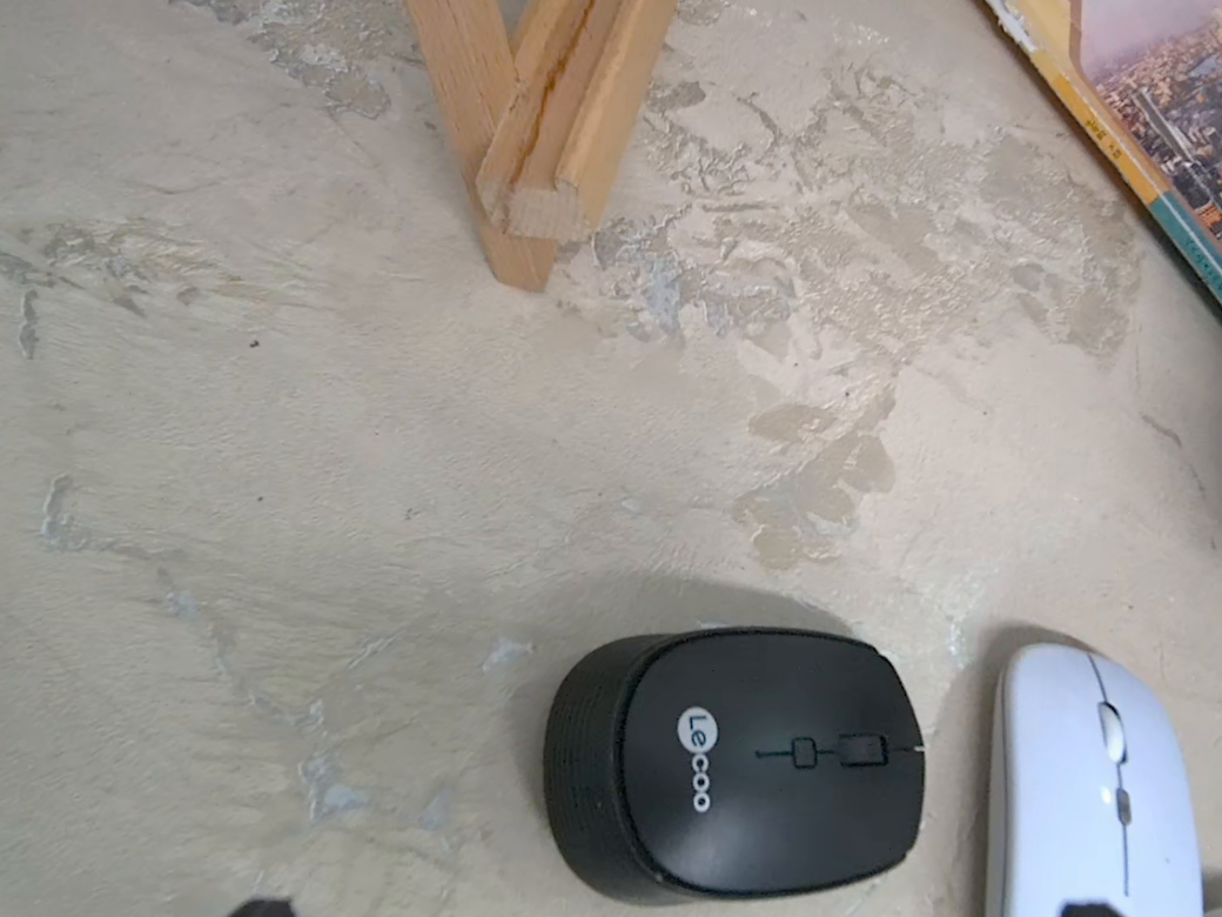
Tell me how long the black mouse @ (x=732, y=744) is, end to end.
It's about 9.3 centimeters long.
How far is the slim white mouse @ (x=1092, y=832) from the black mouse @ (x=732, y=744)?
About 9.8 centimeters.
